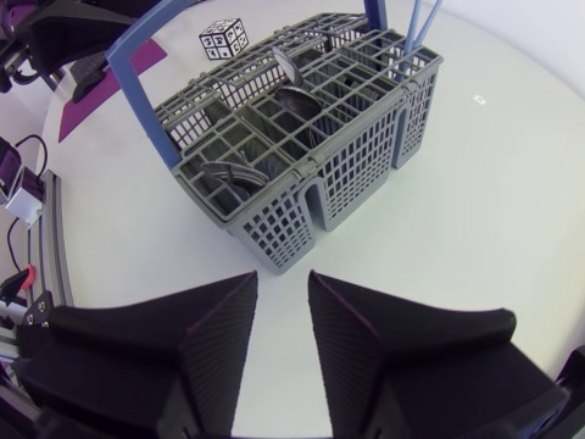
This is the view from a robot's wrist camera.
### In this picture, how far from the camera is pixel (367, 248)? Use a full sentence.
The range from the camera to pixel (367, 248) is 24.5 centimetres.

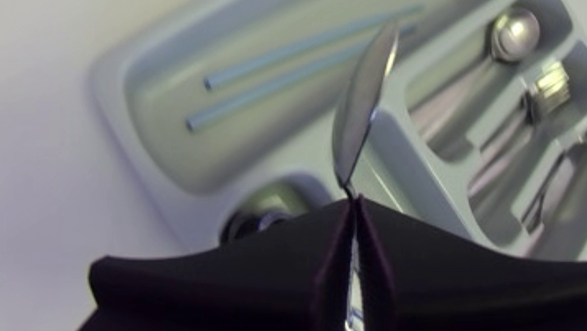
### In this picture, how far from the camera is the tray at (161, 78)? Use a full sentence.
The range from the camera to the tray at (161, 78) is 19.0 centimetres.

